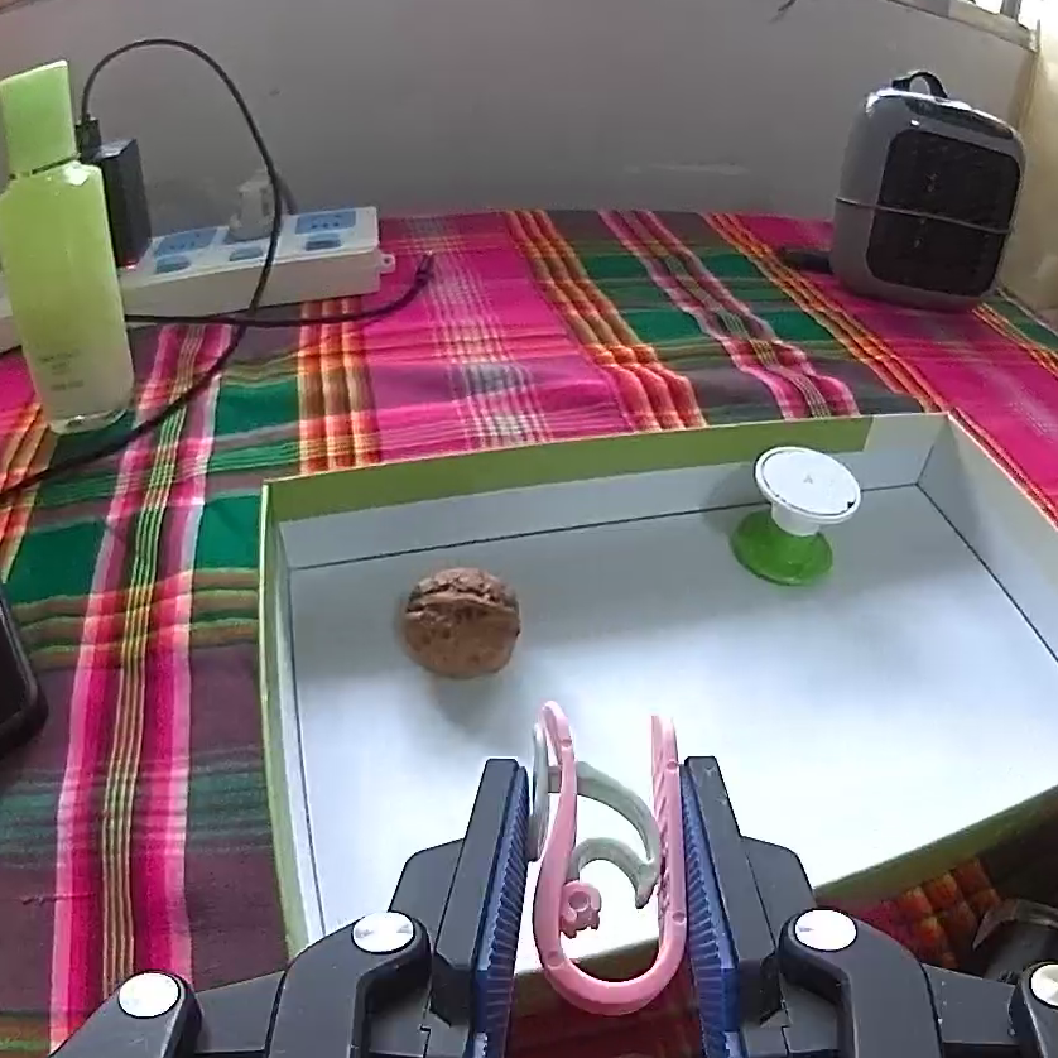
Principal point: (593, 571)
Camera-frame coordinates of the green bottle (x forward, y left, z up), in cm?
(22.0, 20.5, 12.7)

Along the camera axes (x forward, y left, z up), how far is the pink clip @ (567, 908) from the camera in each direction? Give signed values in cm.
(10.4, 0.4, -4.6)

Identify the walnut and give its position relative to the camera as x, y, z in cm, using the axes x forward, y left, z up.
(19.4, 3.5, -0.8)

